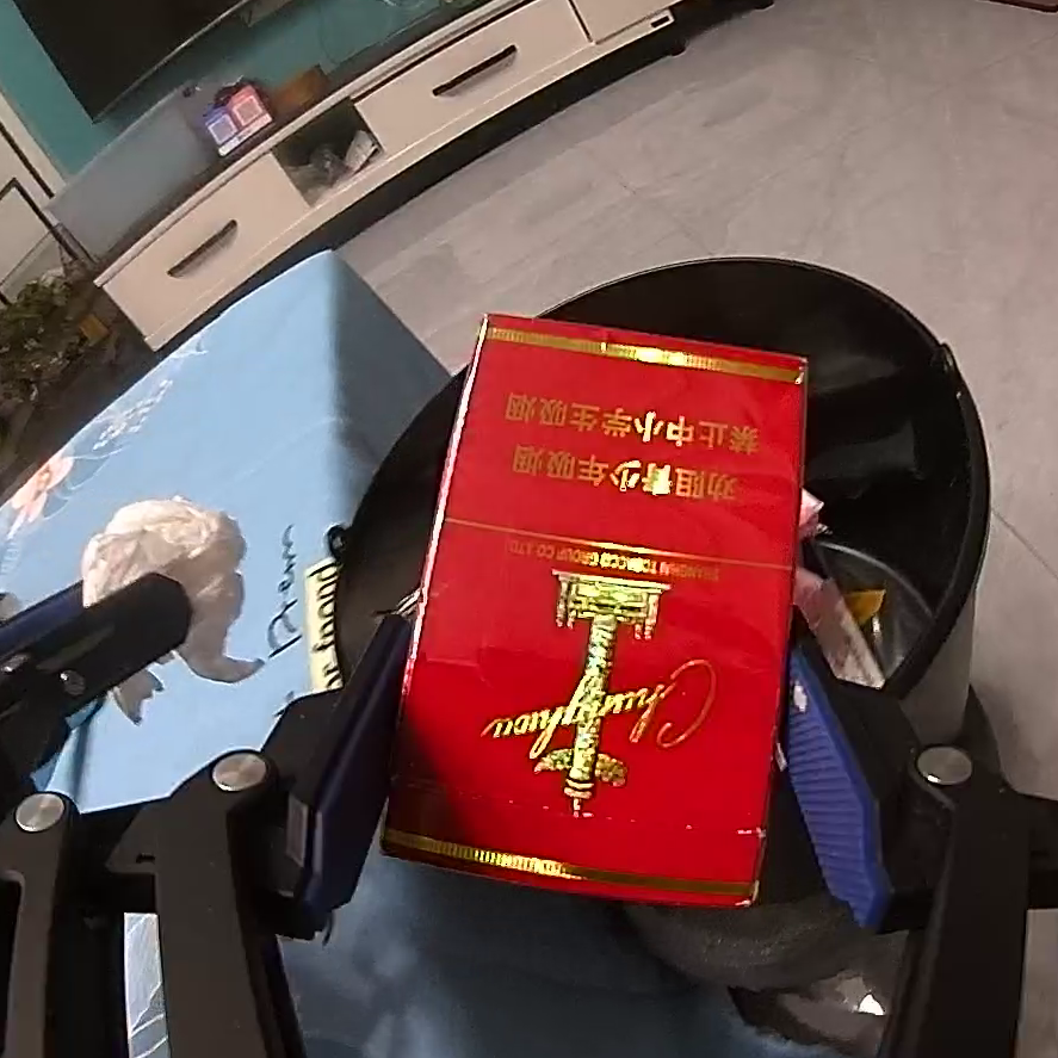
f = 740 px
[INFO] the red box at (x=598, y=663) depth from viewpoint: 10.1 cm.
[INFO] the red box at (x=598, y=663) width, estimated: 5.4 cm.
